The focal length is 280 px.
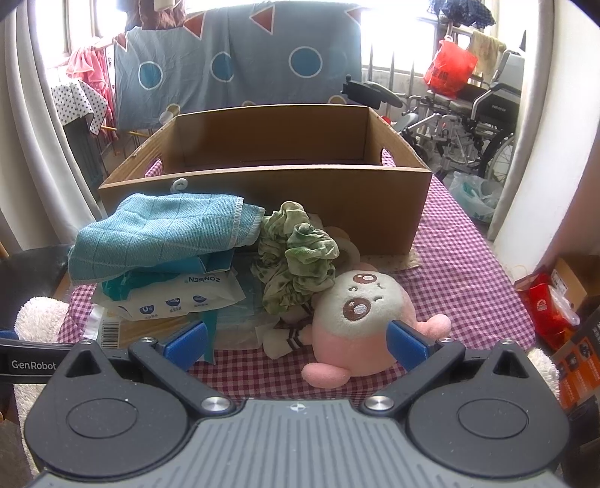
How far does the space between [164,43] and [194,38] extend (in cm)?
21.8

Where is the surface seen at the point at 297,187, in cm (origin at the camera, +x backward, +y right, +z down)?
(-26.0, -0.3, -6.5)

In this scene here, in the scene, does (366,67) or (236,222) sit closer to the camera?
(236,222)

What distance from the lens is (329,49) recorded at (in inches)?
53.24

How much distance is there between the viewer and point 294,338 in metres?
0.22

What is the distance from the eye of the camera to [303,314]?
0.24 meters

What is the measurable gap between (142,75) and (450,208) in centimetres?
201.1

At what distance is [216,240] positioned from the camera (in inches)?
8.05

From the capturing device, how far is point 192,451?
43mm

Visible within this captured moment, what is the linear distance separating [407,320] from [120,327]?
248 mm

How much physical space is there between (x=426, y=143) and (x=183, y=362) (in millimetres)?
1727

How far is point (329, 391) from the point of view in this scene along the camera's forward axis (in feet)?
0.67

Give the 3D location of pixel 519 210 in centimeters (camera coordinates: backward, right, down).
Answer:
(-82.2, 84.2, -17.6)

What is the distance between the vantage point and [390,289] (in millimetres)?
195

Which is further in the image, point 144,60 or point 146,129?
point 146,129

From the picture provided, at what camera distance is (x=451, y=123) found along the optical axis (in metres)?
0.97

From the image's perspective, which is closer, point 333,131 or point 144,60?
point 333,131
